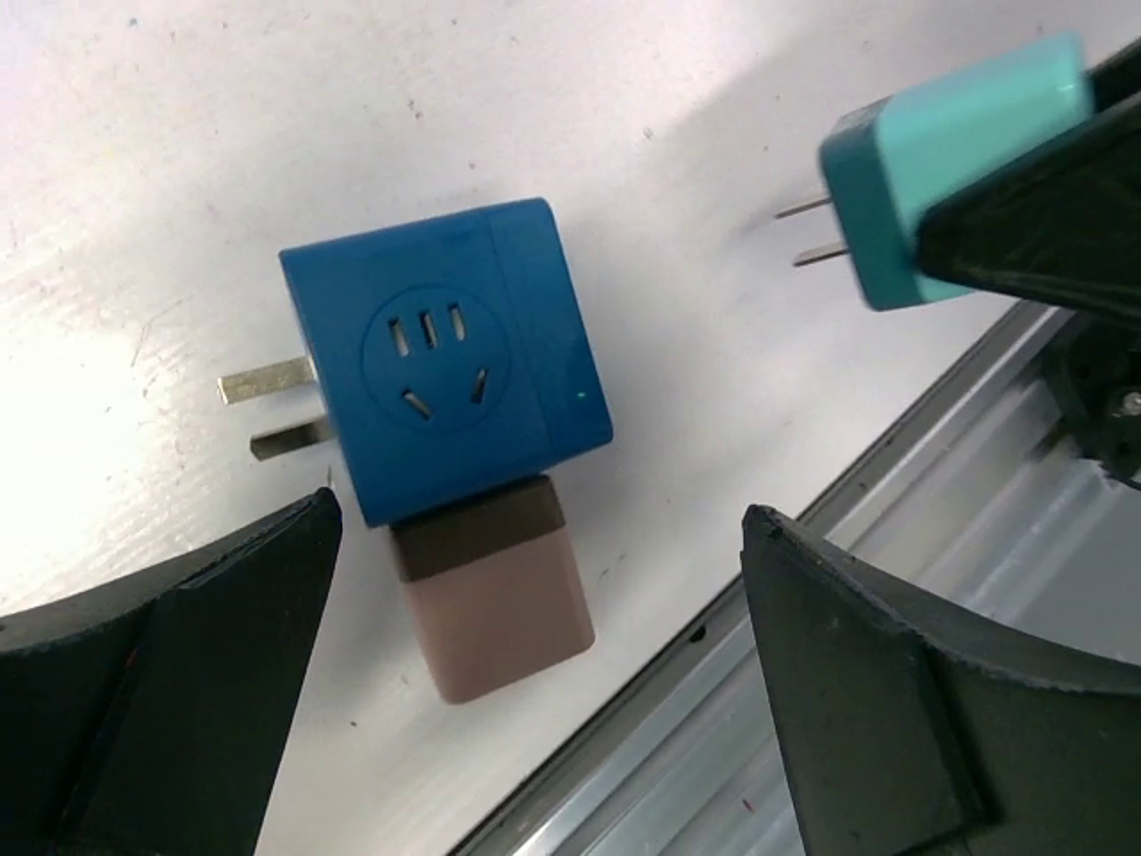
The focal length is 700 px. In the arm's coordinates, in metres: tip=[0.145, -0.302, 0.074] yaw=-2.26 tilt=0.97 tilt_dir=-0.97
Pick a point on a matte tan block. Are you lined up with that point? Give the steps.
Matte tan block: at (494, 589)
Going straight down, the gripper lands at: (520, 510)
Offset right in the picture ~ -0.005 m
Offset up in the picture ~ -0.019 m
Picture right, in the arm's axes = (cos(yaw), sin(yaw)) = (cos(-2.26), sin(-2.26)) = (-0.636, -0.772)
Picture up, in the arm's axes = (-sin(yaw), cos(yaw)) = (0.772, -0.636)
Move = offset right * picture right + offset up * picture up = -0.005 * (-0.636, -0.772) + (-0.019) * (0.772, -0.636) = (-0.011, 0.016) m
New position = tip + move = (0.145, -0.302) + (-0.011, 0.016) = (0.134, -0.286) m
Distance to move = sqrt((-0.011)**2 + 0.016**2) = 0.019 m
Lined up (within 0.02 m)? 0.019 < 0.02, so yes
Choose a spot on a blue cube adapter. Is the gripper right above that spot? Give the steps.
Blue cube adapter: at (446, 357)
Going straight down, the gripper lands at: (520, 510)
Offset right in the picture ~ -0.020 m
Offset up in the picture ~ 0.033 m
Picture right, in the arm's axes = (cos(yaw), sin(yaw)) = (cos(-2.26), sin(-2.26)) = (-0.636, -0.772)
Picture up, in the arm's axes = (-sin(yaw), cos(yaw)) = (0.772, -0.636)
Move = offset right * picture right + offset up * picture up = -0.020 * (-0.636, -0.772) + 0.033 * (0.772, -0.636) = (0.038, -0.006) m
New position = tip + move = (0.145, -0.302) + (0.038, -0.006) = (0.183, -0.308) m
Distance to move = sqrt(0.038**2 + (-0.006)**2) = 0.038 m
Lined up (within 0.02 m)? 0.038 >= 0.02, so no
